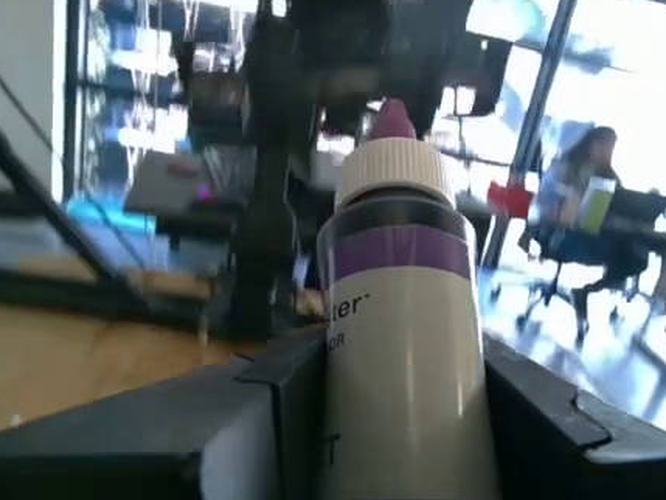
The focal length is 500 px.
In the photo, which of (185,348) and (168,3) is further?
(168,3)

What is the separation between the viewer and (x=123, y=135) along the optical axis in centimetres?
337.6

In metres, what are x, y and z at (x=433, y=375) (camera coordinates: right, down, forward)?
(0.016, 0.020, 0.079)

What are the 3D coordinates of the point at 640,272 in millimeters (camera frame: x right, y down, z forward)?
(1808, 133, 2891)

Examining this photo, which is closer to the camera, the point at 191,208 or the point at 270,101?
the point at 270,101

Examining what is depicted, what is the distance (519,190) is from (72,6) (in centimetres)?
286.9

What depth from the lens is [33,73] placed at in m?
3.07

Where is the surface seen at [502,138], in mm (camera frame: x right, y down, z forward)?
(1161, -759, 3436)

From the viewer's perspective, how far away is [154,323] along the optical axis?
2.123ft

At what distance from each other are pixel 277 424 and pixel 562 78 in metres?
3.72

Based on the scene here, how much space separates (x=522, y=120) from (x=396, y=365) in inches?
143.76

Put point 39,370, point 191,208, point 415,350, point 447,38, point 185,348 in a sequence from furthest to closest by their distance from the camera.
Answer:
point 191,208 → point 185,348 → point 39,370 → point 447,38 → point 415,350

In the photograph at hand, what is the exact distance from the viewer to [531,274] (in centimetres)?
348.1

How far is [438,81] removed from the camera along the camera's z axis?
0.29m

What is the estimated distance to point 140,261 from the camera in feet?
2.68

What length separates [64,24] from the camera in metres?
3.14

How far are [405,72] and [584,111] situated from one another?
3.54m

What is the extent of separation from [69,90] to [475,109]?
354.3 centimetres

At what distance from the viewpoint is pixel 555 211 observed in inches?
93.41

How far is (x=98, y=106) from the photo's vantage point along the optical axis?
10.838ft

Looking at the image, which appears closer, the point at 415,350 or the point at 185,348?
the point at 415,350

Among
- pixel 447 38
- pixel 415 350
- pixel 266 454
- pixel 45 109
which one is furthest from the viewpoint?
pixel 45 109

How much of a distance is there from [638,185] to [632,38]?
1.28m
